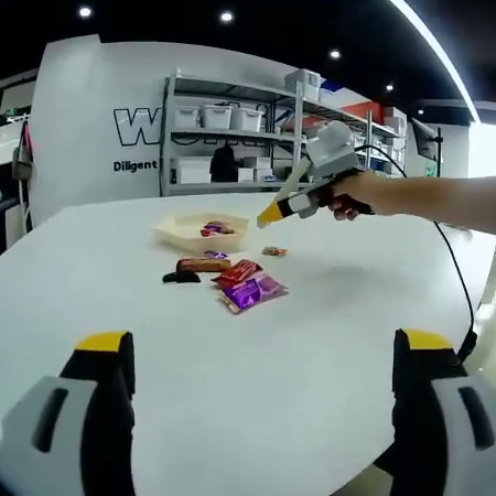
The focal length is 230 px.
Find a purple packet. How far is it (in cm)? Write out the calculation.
Pixel: (260, 287)
Endpoints: (224, 301), (276, 281)
Apparent size = sqrt((276 - 224)**2 + (301 - 281)**2) = 56 px
Real size ~ 7.3 cm
Distance = focal length * real size / apparent size = 230 * 7.3 / 56 = 30.0 cm
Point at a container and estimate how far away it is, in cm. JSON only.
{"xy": [216, 116], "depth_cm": 206.9}
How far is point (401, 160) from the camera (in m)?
4.04
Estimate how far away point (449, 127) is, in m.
3.69
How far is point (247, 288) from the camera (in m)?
0.29
